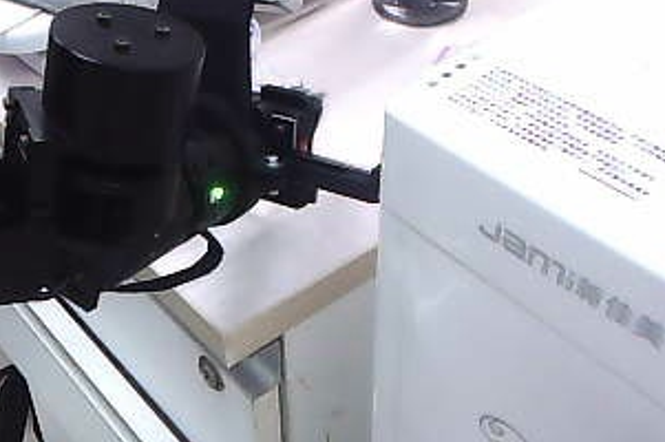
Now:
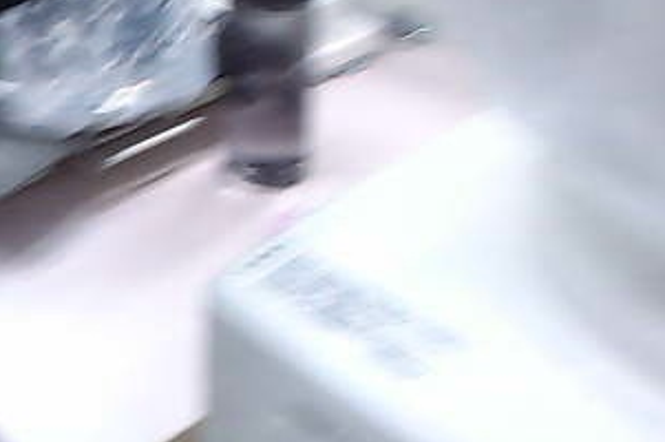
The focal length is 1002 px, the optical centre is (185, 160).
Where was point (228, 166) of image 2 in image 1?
[379, 3]
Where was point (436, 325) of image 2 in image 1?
[654, 144]
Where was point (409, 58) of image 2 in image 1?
out of view
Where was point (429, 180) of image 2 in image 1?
out of view
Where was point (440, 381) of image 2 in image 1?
[662, 202]
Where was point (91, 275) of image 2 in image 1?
hidden
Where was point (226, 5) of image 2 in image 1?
out of view
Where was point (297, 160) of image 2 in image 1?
out of view
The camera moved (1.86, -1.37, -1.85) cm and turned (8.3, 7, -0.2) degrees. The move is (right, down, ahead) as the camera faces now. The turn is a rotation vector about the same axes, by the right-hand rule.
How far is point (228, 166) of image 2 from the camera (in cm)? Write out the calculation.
In image 1: (379, 3)
Lens distortion: small
Corrected for the turn = (379, 3) rotated by (-8.3, -7, 0.2) degrees = (253, 151)
Shift in x = 253 - 228 = 25 px
Pixels from centre = 253 - 185 = 68 px
Depth = (focal length * move right - pixels from centre * move ahead) / shift = (1002 * 1.86 - 68 * (-1.85)) / 25 = (1863.72 - (-125.8)) / 25 = 1989.52 / 25 = 79.6 cm
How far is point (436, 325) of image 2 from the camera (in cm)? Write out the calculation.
In image 1: (654, 144)
Lens distortion: small
Corrected for the turn = (654, 144) rotated by (-8.3, -7, 0.2) degrees = (515, 289)
Shift in x = 515 - 436 = 79 px
Pixels from centre = 515 - 185 = 330 px
Depth = (focal length * move right - pixels from centre * move ahead) / shift = (1002 * 1.86 - 330 * (-1.85)) / 79 = (1863.72 - (-610.5)) / 79 = 2474.22 / 79 = 31.3 cm
